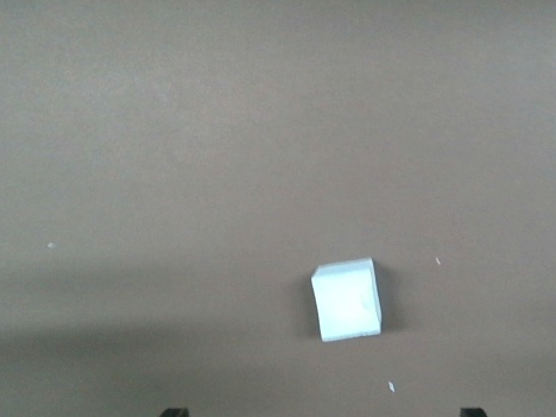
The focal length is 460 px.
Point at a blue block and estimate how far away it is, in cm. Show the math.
Pixel: (345, 286)
Edge pixels: (316, 304), (377, 295)
Size in pixels = sqrt((377 - 316)^2 + (304 - 295)^2) = 62 px
Real size: about 5.9 cm
Depth = focal length * real size / size in pixels = 460 * 5.9 / 62 = 43.8 cm
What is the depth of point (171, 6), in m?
0.455
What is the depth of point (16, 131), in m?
0.486
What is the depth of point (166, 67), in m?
0.465
